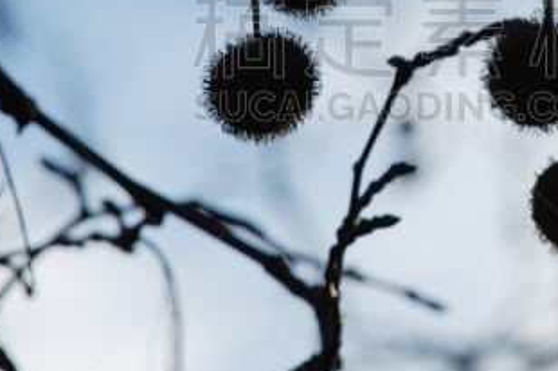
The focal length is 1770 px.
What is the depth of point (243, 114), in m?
0.442
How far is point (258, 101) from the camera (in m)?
0.438
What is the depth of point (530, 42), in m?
0.423
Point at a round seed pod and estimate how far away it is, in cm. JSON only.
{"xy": [261, 85], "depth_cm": 43.7}
